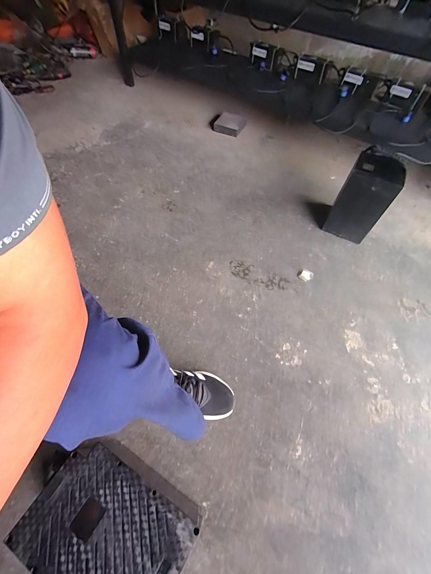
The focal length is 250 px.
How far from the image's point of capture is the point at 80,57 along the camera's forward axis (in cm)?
172.1

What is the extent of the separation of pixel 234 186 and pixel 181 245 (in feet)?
1.33

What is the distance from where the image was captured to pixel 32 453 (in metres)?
0.17

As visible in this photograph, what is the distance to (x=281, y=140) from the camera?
4.394ft

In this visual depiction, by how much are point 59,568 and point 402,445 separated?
29.15 inches

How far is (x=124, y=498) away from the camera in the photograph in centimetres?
43.4

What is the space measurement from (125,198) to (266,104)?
0.88m

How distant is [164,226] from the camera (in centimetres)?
99.2

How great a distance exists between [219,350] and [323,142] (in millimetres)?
1246

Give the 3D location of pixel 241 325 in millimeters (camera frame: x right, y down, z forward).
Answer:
(80, 118, 782)

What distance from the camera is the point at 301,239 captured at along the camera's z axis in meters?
0.98

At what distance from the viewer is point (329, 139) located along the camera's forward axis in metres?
1.33

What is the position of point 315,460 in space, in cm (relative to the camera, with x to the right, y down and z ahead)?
(23.9, 41.5, 60.5)

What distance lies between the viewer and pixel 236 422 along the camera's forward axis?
642 millimetres

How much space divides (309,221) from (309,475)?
0.86 m

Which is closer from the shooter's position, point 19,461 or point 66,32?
point 19,461

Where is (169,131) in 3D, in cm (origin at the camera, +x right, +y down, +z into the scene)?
(-24.6, -82.7, 134.5)

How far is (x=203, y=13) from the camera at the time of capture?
1214mm

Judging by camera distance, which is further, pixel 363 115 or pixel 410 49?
pixel 363 115

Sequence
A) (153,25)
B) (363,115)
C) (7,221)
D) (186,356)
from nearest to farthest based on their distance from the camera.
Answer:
(7,221) < (186,356) < (363,115) < (153,25)

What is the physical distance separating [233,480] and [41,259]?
639 mm

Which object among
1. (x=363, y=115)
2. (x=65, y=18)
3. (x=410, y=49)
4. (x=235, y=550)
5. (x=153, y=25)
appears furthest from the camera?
(x=65, y=18)

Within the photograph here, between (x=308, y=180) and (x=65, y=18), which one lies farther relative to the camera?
(x=65, y=18)
